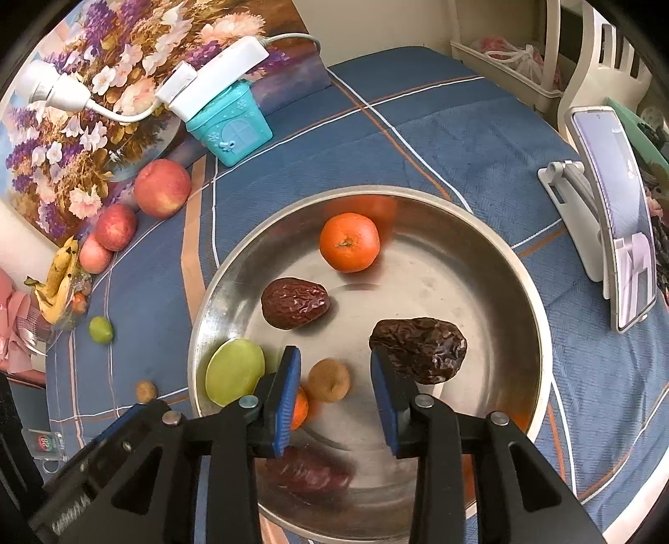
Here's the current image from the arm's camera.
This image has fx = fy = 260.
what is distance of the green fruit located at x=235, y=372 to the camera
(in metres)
~0.150 metres

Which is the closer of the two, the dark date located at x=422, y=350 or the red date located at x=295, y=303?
The dark date

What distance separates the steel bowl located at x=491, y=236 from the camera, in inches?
~5.1 inches

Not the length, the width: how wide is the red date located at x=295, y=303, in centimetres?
~4.5 centimetres

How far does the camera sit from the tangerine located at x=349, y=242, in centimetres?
~15.5 centimetres

